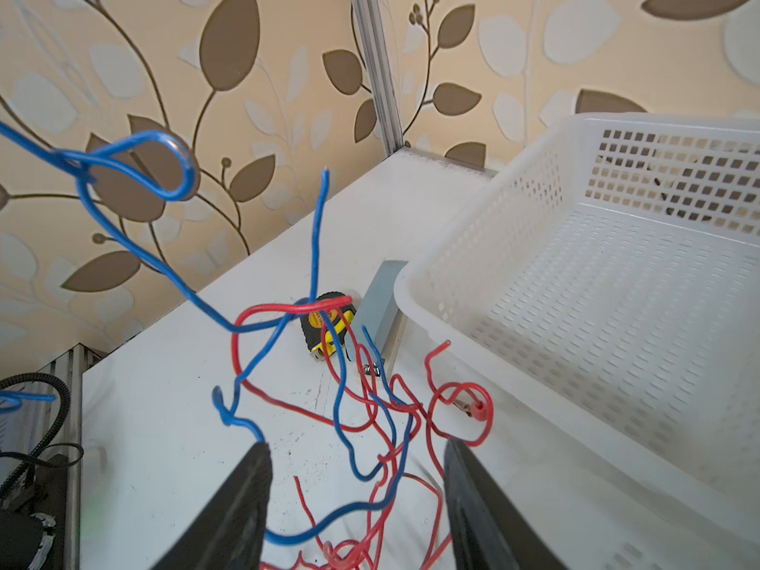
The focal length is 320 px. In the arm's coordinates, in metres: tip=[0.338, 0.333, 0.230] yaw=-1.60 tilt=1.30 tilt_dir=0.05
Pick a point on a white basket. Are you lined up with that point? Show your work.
White basket: pixel (610, 280)
Where the gripper would land if lowered straight down: below the picture
Error right in the picture ≈ 0.234 m
Error up in the picture ≈ 0.217 m
Picture right, in the arm's axes = (cos(yaw), sin(yaw)) = (cos(-1.60), sin(-1.60)) = (-0.029, -1.000)
Picture up, in the arm's axes = (-sin(yaw), cos(yaw)) = (1.000, -0.029)
Move = error right * picture right + error up * picture up = 0.234 * (-0.029, -1.000) + 0.217 * (1.000, -0.029) = (0.210, -0.240) m
Target = tip + move = (0.338, 0.333) + (0.210, -0.240) = (0.548, 0.093) m
Length of the move = sqrt(0.210^2 + (-0.240)^2) = 0.319 m
Lined up (within 0.02 m)? 0.319 >= 0.02, so no
